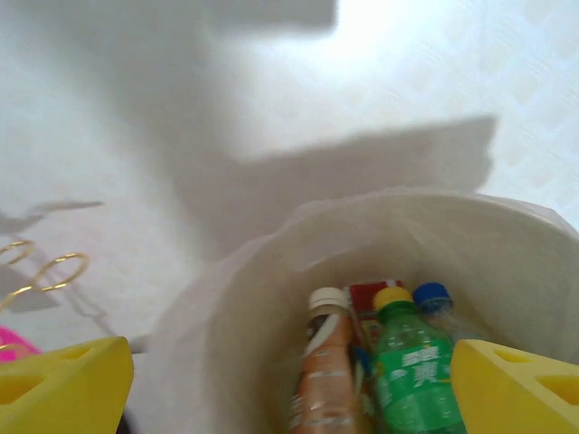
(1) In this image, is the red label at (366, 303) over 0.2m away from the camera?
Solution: yes
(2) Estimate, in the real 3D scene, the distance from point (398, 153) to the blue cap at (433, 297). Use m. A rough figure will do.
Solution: approximately 0.16m
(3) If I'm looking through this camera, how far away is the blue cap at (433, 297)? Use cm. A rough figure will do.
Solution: approximately 30cm
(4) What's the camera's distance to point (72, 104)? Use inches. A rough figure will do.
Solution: approximately 14in
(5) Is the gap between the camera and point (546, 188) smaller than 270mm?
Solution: no
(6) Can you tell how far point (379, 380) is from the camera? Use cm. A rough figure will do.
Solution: approximately 24cm
